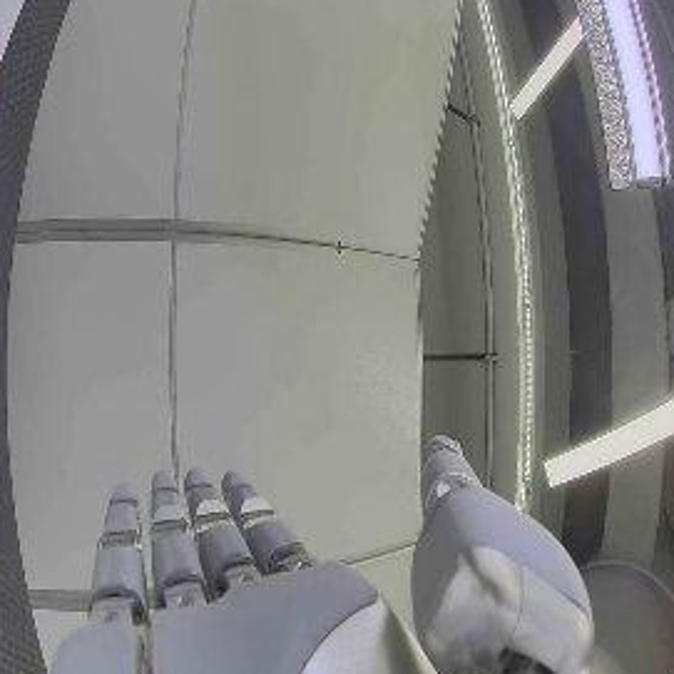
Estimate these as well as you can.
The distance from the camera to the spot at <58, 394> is 75.2 centimetres.
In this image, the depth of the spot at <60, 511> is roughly 71.5 centimetres.
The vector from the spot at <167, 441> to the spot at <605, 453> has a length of 173.7 centimetres.
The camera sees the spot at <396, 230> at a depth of 134.4 centimetres.
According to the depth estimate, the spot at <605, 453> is 117.7 centimetres from the camera.
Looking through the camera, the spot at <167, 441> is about 90.7 centimetres away.
